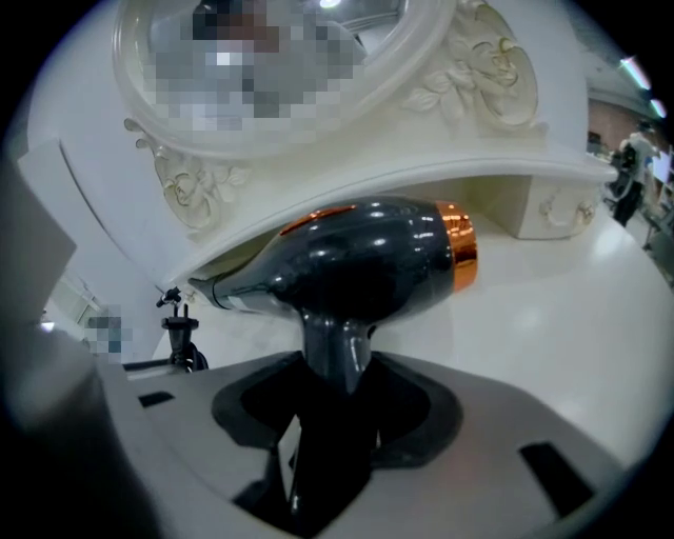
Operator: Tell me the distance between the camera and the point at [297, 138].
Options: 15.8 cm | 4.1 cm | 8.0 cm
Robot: 15.8 cm
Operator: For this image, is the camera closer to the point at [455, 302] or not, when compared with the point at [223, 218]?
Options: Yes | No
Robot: Yes
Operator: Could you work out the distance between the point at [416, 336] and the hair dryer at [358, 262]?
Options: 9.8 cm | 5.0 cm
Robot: 9.8 cm
